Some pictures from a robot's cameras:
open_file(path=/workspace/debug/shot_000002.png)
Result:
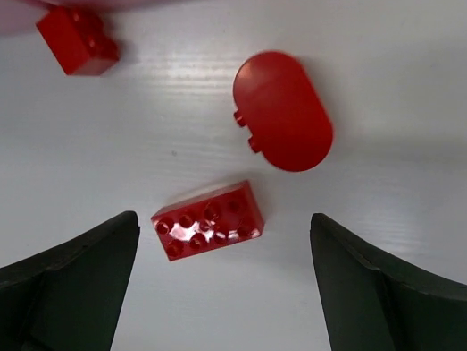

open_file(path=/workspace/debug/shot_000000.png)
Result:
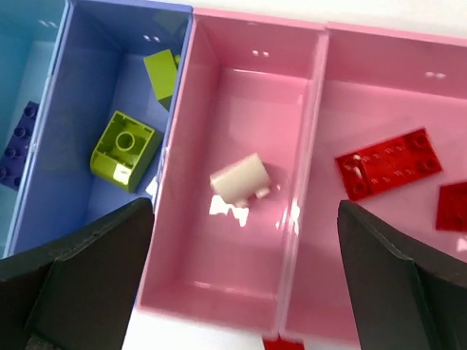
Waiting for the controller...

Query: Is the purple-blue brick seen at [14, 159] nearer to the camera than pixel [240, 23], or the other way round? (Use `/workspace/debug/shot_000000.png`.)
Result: pixel [240, 23]
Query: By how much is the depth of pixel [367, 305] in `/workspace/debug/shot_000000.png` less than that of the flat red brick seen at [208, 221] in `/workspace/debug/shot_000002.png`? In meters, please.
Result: 0.103 m
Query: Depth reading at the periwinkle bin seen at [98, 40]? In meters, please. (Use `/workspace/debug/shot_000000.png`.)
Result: 0.248 m
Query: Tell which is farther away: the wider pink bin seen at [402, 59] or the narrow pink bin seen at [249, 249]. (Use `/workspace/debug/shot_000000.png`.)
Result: the narrow pink bin
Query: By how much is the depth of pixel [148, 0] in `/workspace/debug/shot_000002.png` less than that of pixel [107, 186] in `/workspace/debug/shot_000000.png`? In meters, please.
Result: 0.075 m
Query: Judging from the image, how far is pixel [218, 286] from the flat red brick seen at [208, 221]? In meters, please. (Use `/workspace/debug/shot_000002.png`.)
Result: 0.059 m
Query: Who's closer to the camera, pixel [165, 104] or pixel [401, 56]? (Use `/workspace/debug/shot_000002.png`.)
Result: pixel [401, 56]
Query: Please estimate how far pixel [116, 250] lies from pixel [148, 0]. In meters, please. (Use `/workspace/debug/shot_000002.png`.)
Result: 0.147 m
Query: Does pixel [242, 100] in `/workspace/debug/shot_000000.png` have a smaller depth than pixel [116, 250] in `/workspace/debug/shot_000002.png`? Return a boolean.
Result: false
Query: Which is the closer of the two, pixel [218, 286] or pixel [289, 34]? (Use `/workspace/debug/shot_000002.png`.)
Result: pixel [289, 34]
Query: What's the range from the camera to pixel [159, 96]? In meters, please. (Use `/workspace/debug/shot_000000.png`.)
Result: 0.243 m
